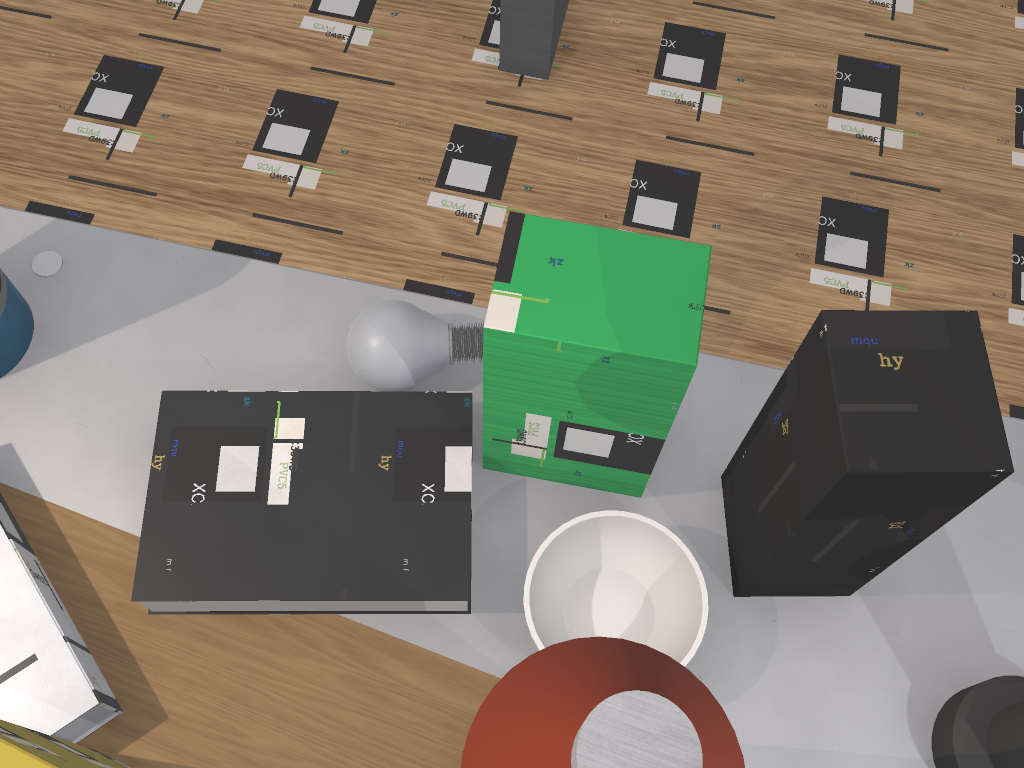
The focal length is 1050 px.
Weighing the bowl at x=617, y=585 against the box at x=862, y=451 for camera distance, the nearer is the box.
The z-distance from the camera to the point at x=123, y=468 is 60cm.
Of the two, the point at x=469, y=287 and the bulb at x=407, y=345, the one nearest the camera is the bulb at x=407, y=345.
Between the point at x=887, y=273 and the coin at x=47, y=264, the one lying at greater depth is the point at x=887, y=273.
